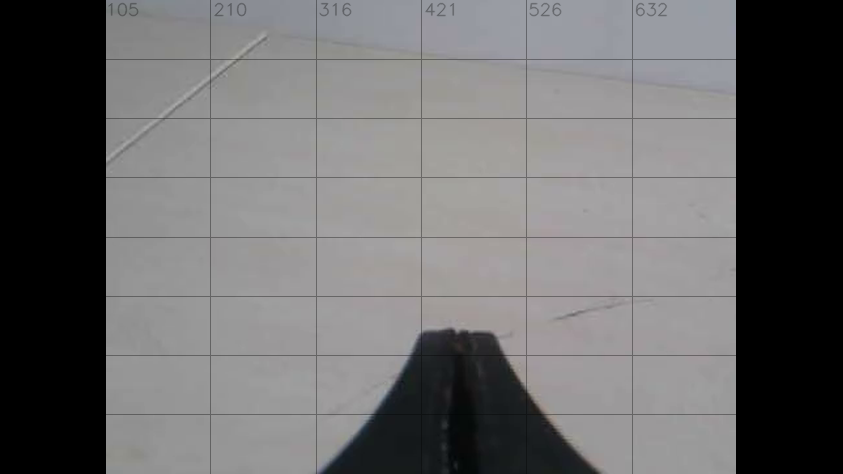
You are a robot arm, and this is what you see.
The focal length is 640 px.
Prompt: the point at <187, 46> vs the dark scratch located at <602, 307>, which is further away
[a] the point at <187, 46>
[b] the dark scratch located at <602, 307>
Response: a

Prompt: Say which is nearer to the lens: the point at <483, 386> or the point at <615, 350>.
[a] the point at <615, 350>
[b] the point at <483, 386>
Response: b

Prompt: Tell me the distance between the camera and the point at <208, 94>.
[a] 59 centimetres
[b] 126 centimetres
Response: a

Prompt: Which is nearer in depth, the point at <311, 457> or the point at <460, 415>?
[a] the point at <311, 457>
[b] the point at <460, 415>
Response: b

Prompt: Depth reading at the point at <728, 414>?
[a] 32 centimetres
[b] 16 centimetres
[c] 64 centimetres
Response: a

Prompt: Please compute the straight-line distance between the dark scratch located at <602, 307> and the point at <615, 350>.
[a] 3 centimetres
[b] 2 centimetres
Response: a

